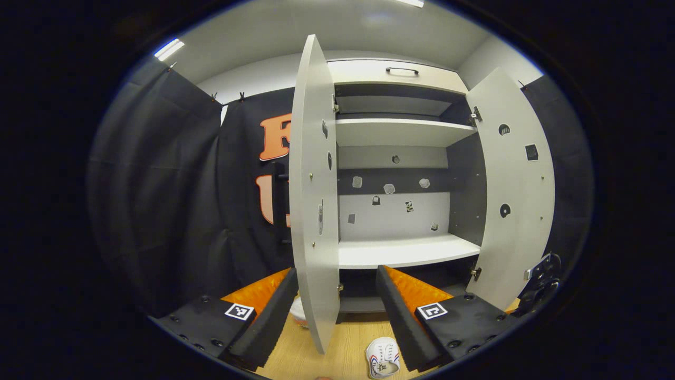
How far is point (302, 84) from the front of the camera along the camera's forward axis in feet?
0.604

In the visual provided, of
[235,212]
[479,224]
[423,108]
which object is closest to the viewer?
[479,224]

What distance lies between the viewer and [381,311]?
15.39 inches

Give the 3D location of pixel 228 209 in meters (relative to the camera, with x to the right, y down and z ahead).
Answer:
(-0.659, 0.121, 0.859)

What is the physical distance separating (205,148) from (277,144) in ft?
1.649

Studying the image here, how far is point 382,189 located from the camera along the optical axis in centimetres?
67.7

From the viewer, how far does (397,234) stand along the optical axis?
2.217 feet

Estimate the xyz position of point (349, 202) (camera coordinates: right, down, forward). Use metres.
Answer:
(0.048, 0.053, 0.685)

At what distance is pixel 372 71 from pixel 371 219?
2.160 feet

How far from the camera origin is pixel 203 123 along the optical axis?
77.3cm

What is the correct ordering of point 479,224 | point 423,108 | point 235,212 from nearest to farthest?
1. point 479,224
2. point 423,108
3. point 235,212

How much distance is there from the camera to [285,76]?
1.032 meters

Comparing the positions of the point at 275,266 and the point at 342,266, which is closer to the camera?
the point at 342,266

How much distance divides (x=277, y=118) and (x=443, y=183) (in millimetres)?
1002

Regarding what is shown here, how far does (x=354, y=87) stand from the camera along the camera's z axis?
491mm

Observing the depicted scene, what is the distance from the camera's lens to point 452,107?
1.700 feet

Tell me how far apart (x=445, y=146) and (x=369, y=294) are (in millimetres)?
772

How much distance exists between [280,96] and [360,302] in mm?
1327

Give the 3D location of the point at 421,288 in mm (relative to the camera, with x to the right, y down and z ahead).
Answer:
(65, 85, 99)

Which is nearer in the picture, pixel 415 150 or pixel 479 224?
pixel 479 224

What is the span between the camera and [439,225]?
0.660 meters

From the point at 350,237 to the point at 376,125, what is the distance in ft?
1.636
